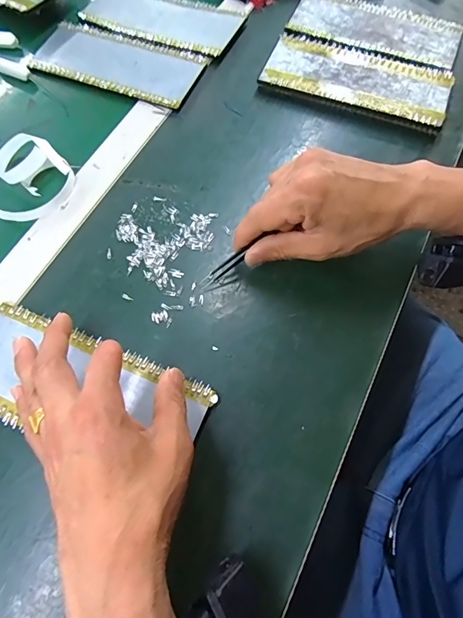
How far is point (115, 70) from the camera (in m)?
0.448
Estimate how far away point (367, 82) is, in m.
0.421
